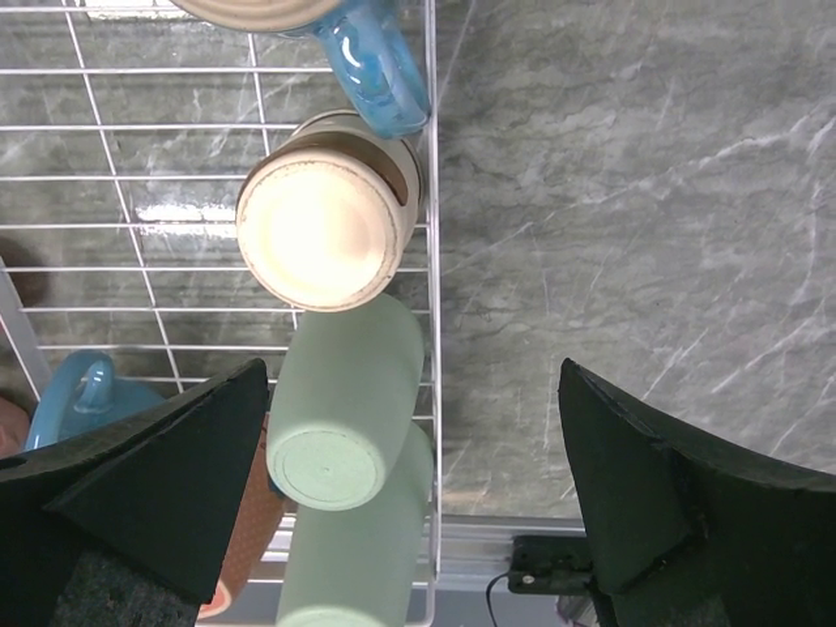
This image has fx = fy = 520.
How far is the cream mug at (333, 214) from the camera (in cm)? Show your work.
True size ≈ 6.2 cm
Opposite edges: (253, 170), (402, 253)
Apparent size = √((402 − 253)² + (253 − 170)²) = 171 px
Distance from the camera = focal length × true size ÷ apparent size = 520 × 6.2 ÷ 171 = 18.9 cm
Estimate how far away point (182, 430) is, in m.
0.101
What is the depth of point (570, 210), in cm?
32.1
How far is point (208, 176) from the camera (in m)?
0.315
